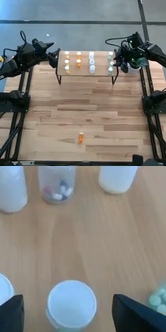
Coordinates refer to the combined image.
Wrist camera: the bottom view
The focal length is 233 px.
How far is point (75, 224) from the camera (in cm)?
21.9
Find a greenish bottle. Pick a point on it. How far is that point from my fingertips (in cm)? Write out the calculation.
Where the fingertips would meet: at (72, 303), depth ~ 10.9 cm
Greenish bottle: at (72, 307), depth ~ 12.2 cm
Ahead = object depth - fingertip depth = 12.2 - 10.9 = 1.3 cm
Right of the fingertips ~ 0.1 cm
Down from the fingertips ~ 0.4 cm
Total distance = sqrt(ahead**2 + right**2 + down**2) = sqrt(1.3**2 + 0.1**2 + 0.4**2) = 1.4 cm
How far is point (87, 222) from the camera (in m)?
0.22
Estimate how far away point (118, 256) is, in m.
0.20
